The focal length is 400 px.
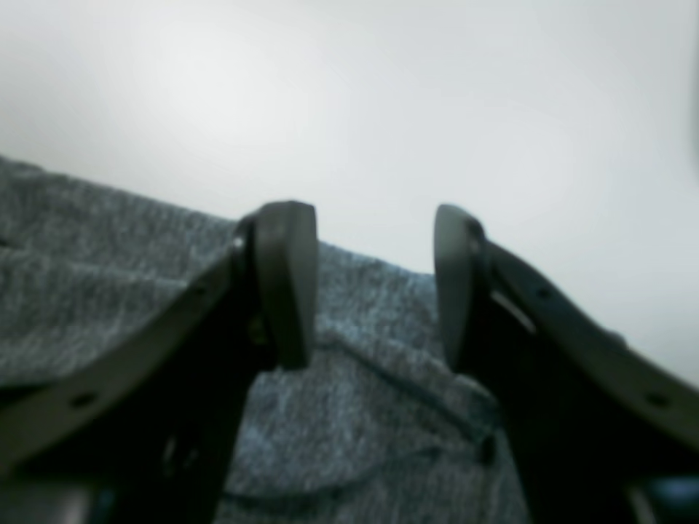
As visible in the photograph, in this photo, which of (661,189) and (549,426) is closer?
(549,426)

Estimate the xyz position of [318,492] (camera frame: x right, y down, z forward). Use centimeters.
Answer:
(-1.2, 9.2, 16.0)

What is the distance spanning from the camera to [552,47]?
0.685ft

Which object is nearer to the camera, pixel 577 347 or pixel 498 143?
pixel 577 347

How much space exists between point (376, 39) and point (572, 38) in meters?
0.109

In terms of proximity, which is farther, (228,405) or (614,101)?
(614,101)

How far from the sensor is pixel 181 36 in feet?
0.665

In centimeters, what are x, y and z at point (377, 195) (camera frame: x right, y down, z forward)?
(1.4, -3.2, 18.9)

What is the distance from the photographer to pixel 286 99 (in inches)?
7.78

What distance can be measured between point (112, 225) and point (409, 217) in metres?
0.131

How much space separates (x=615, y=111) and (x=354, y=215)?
15.1 cm

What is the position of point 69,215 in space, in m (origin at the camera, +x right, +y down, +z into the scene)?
(-0.121, -0.020, 0.180)

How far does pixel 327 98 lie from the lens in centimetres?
19.8

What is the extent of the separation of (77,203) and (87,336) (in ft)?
0.196

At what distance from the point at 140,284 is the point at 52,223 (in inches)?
2.08

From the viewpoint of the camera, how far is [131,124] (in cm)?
19.2

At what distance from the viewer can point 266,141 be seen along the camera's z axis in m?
0.193

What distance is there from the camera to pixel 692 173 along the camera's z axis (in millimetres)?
196

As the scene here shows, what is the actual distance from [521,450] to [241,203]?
15.2cm

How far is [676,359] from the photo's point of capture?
6.98 inches

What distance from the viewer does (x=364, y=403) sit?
167mm
